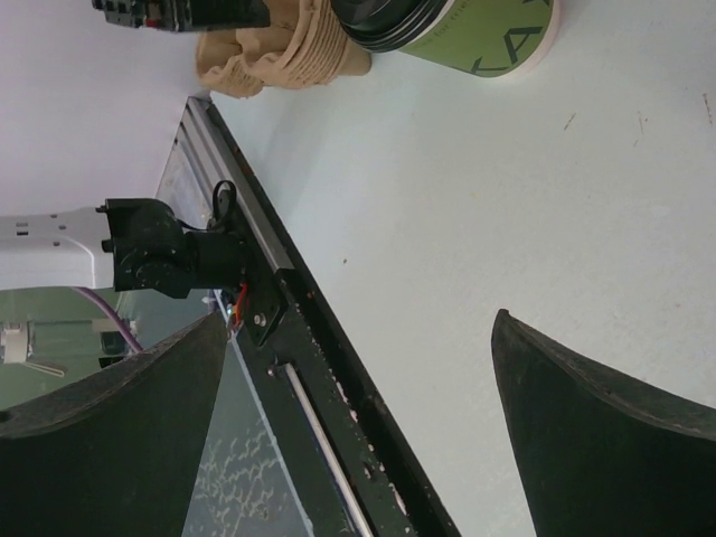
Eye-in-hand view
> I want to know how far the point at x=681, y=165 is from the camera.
It's about 230 millimetres away.
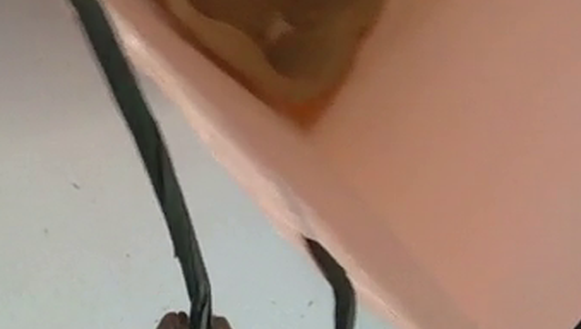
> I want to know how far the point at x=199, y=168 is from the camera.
It's about 390 millimetres away.
